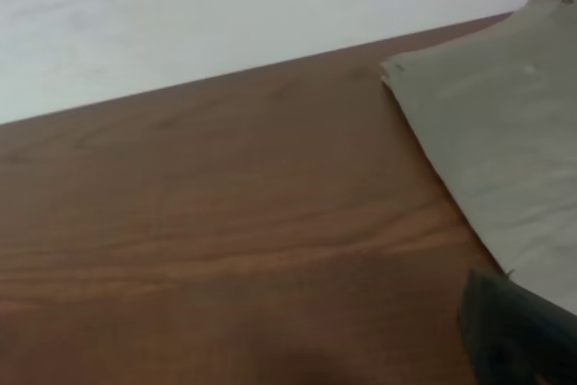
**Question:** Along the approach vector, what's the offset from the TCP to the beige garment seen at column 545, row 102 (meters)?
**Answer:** 0.255

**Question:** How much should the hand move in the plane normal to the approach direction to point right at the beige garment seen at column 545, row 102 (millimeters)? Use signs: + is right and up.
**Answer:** (236, -49)

